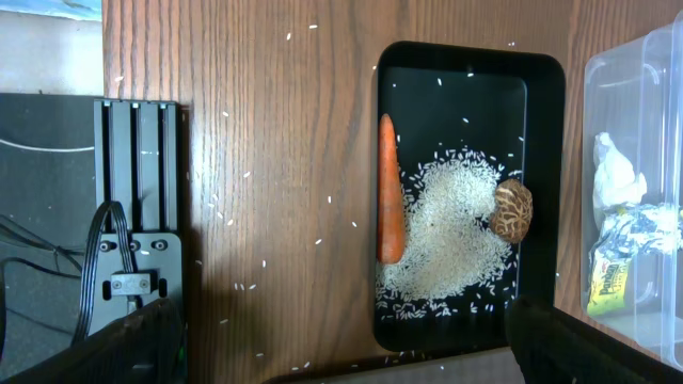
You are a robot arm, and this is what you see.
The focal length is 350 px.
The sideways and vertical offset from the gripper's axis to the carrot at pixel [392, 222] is 43 mm to the right and 88 mm down.
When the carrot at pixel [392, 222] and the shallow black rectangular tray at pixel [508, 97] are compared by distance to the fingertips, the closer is the carrot.
